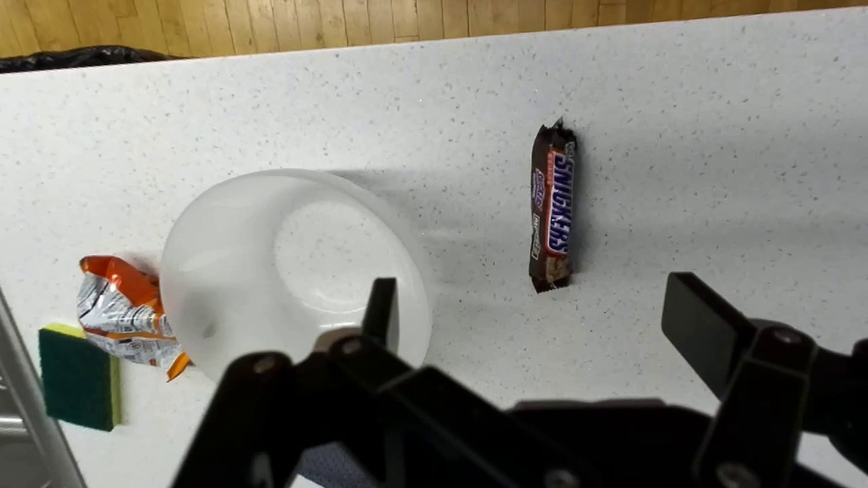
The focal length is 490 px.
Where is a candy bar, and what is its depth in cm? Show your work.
Pixel: (553, 211)
Endpoints: (548, 290), (555, 122)
Size in the image = sqrt((555 - 548)^2 + (290 - 122)^2) = 168 px
True size ≈ 13.5 cm
Distance from the camera = focal length * true size / size in the image = 490 * 13.5 / 168 = 39.4 cm
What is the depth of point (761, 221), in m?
0.378
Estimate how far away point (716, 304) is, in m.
0.131
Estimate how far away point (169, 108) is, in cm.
40.1
